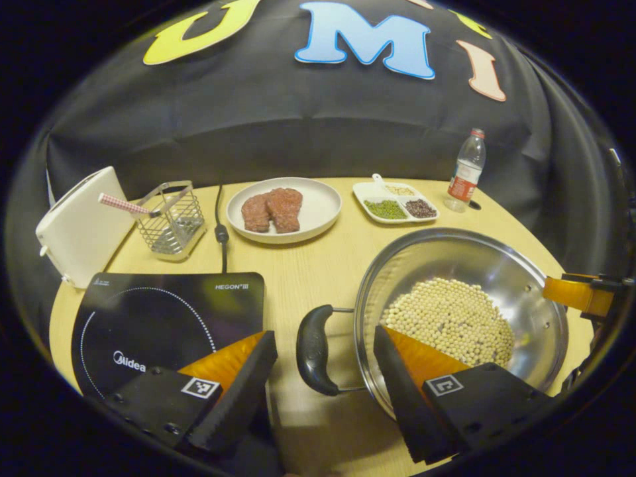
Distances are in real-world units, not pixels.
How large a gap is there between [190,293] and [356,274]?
0.21 meters

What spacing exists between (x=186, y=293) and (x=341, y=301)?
0.596 ft

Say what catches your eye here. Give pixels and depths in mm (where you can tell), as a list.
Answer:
- white toaster (74, 231)
- pale wooden tabletop (299, 279): 278 mm
- wire utensil basket (173, 218)
- round stainless-steel pot (460, 265): 238 mm
- clear water bottle (467, 168)
- flat induction cooktop (160, 317): 159 mm

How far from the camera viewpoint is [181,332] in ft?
0.49

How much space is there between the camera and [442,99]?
0.38 m

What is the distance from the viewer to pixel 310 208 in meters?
0.42

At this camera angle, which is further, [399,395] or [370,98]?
[370,98]

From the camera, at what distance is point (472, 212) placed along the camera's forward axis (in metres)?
0.44

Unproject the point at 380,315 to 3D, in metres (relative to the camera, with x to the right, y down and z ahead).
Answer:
(0.065, 0.092, 0.201)

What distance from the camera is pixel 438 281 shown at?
0.24 meters

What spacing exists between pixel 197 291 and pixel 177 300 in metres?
0.03

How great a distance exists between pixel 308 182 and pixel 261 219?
157 millimetres

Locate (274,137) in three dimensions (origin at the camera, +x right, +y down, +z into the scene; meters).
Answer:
(-0.102, -0.269, 0.438)

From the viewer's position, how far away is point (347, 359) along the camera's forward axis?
0.615 ft

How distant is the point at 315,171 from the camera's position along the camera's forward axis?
1.720 feet

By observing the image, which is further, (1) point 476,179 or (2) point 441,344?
(1) point 476,179

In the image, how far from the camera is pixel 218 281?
0.682 ft

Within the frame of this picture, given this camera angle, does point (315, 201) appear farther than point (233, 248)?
Yes
